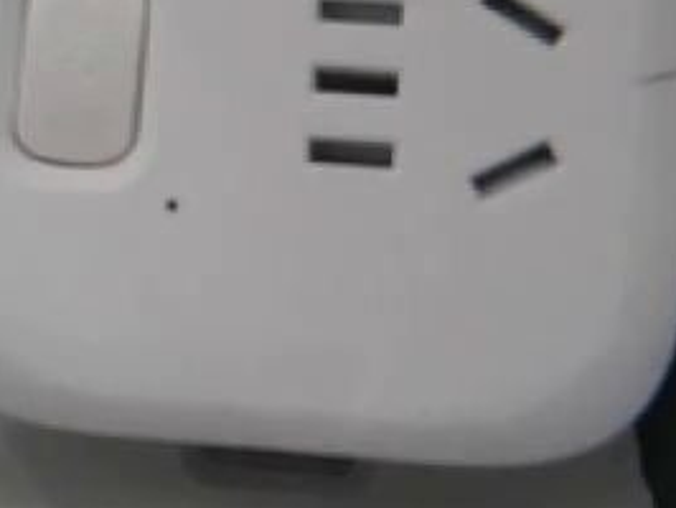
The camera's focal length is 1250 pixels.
(1) What is the distance between the camera and the power strip seen at [283, 267]?
A. 0.182m B. 0.067m C. 0.110m
Solution: C
(2) Please give distance of the surface at [227, 468] from the power strip seen at [283, 267].
A. 0.026m B. 0.038m C. 0.056m D. 0.017m
Solution: B
(3) Please determine how far apart the surface at [166, 374] and the surface at [499, 67] are.
A. 0.039m B. 0.057m C. 0.019m D. 0.028m
Solution: A
(4) How far back from the lens is the surface at [522, 166]?
A. 0.055m B. 0.014m C. 0.028m D. 0.110m
Solution: D
